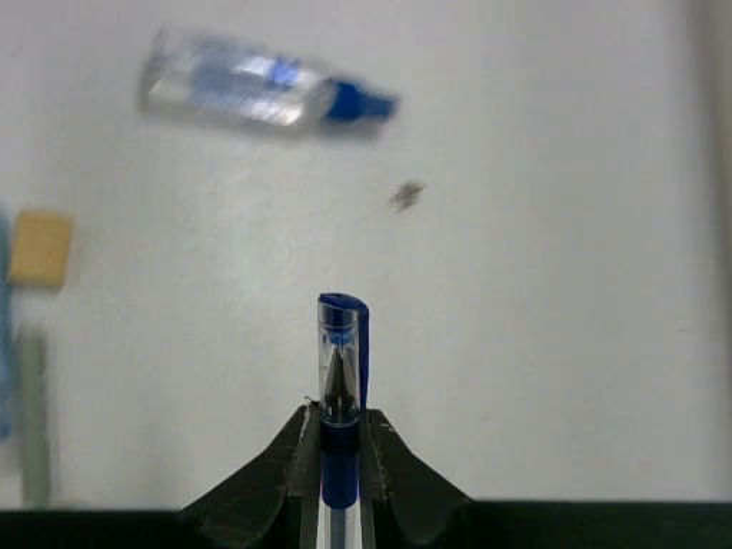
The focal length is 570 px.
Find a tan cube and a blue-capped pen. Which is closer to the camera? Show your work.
Tan cube: pixel (43, 232), depth: about 25.5 cm
Blue-capped pen: pixel (340, 313), depth: about 12.5 cm
Compare the depths: 12.5 < 25.5
Answer: blue-capped pen
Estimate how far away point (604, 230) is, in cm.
38.1
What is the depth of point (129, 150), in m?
0.281
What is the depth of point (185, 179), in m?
0.290
